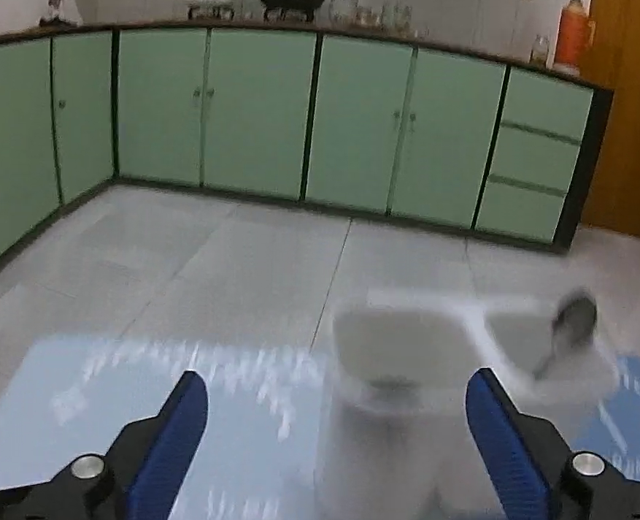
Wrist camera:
The z-distance from the camera to the spot at (547,467) is 0.07 m.
The spot at (479,277) and the spot at (360,66) sit about 0.91 m from each other.
The spot at (360,66) is at a depth of 1.59 m.
In camera coordinates, the spot at (331,56) has a depth of 1.59 m.
The camera sees the spot at (85,33) at a depth of 1.48 m.
Comparing how far the spot at (633,344) and the spot at (284,149) are from the camera, the farther is the spot at (284,149).
By my estimate, the spot at (479,277) is 1.56 m from the camera.
distance from the spot at (85,33) to the spot at (547,467) is roughly 1.98 m
